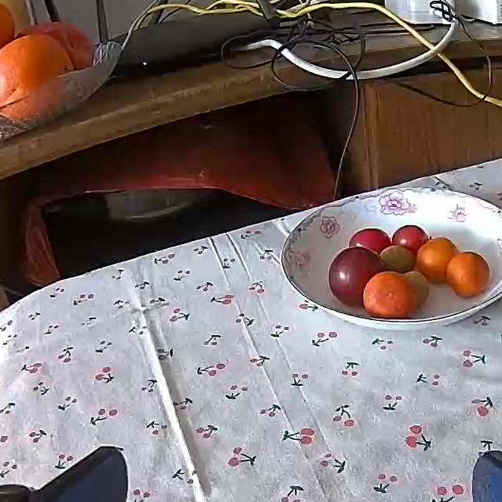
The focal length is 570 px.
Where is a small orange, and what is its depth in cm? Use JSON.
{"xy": [386, 295], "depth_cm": 35.2}
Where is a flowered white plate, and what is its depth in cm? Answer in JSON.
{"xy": [478, 227], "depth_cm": 43.6}
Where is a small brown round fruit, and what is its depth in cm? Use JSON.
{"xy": [403, 254], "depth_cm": 40.7}
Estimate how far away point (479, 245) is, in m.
0.428
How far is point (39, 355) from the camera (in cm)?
40.6
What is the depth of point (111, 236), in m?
0.586
